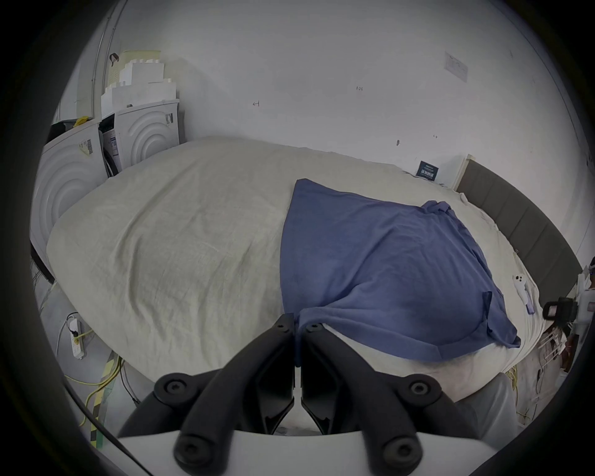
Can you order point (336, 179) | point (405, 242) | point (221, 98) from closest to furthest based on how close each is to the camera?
1. point (405, 242)
2. point (336, 179)
3. point (221, 98)

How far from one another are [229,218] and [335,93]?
3.400ft

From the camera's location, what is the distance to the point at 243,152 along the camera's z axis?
2.377 feet

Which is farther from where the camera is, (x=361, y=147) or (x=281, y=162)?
(x=361, y=147)

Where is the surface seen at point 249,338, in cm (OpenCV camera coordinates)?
(-6.0, 12.2, 18.8)

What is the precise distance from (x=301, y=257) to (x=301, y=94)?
1079mm

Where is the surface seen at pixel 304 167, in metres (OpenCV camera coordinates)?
(0.025, -0.277, 0.646)

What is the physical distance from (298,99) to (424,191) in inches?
35.79

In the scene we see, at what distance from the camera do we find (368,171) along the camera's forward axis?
0.754m

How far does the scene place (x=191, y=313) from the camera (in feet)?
0.637

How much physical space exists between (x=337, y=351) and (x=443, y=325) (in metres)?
0.296

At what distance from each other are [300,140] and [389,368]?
1.204 meters

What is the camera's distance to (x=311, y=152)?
88.3 cm

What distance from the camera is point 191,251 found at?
0.269 meters

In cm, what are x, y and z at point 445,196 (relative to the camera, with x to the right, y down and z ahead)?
(83.7, -24.3, 75.1)

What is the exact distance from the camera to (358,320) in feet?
0.688

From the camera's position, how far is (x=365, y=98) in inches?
31.60

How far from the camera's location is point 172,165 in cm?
55.2

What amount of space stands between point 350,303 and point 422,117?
4.231 feet

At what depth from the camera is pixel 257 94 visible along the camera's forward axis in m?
0.870

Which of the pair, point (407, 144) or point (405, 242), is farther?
point (407, 144)

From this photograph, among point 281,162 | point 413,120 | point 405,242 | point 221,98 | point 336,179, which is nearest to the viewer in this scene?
point 405,242
